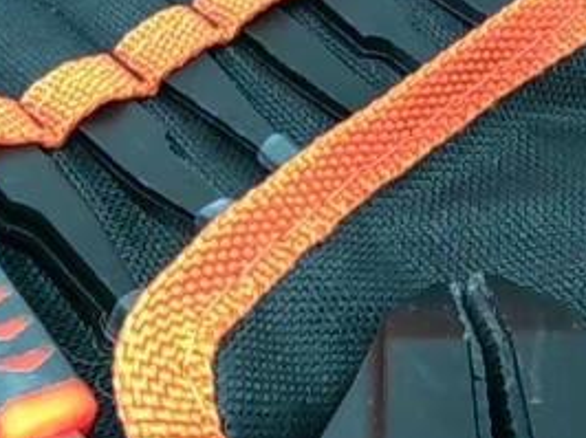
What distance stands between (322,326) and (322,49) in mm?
51

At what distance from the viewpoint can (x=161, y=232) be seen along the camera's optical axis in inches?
4.33

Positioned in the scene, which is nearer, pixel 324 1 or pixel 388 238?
pixel 388 238

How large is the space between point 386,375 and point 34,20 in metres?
0.090

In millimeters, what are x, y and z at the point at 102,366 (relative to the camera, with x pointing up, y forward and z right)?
(-16, 99, -21)

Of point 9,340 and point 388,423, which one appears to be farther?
point 9,340

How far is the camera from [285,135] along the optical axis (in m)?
0.121

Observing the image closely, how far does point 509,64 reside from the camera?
117mm

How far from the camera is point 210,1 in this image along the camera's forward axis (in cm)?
13.8

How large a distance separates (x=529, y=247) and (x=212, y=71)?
0.055 m

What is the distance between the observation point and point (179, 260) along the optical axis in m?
0.098

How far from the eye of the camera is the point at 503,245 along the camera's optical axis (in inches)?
4.20

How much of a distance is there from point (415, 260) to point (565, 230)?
21 millimetres

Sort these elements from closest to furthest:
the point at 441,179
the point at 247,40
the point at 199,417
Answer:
1. the point at 199,417
2. the point at 441,179
3. the point at 247,40

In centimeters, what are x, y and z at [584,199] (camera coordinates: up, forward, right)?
(0.3, 11.2, 3.9)

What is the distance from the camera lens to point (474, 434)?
0.066 m

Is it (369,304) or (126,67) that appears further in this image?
(126,67)

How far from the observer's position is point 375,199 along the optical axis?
108mm

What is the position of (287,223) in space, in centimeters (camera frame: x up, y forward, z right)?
(-0.1, 10.3, -0.1)

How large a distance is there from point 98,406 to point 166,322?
0.011 meters

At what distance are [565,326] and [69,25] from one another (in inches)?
3.62

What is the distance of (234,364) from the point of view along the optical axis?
0.308ft

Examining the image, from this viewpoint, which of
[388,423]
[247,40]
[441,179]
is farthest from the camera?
[247,40]
